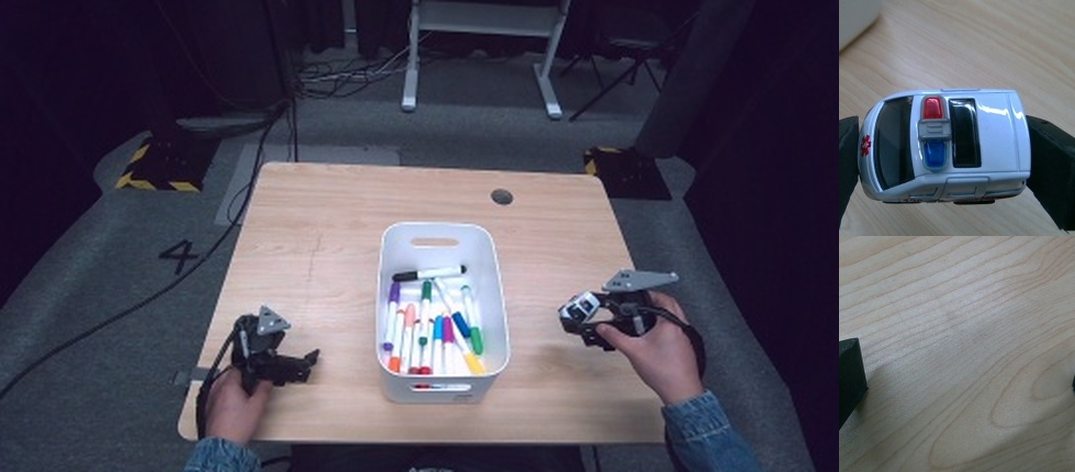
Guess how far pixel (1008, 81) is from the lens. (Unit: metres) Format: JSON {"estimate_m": 0.235}
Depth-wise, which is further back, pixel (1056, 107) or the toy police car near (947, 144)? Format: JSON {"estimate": "pixel (1056, 107)"}
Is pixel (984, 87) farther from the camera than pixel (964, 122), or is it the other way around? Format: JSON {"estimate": "pixel (984, 87)"}
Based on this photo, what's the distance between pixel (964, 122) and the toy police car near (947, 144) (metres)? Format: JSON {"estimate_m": 0.010}
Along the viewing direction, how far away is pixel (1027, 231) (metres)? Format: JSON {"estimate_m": 0.181}
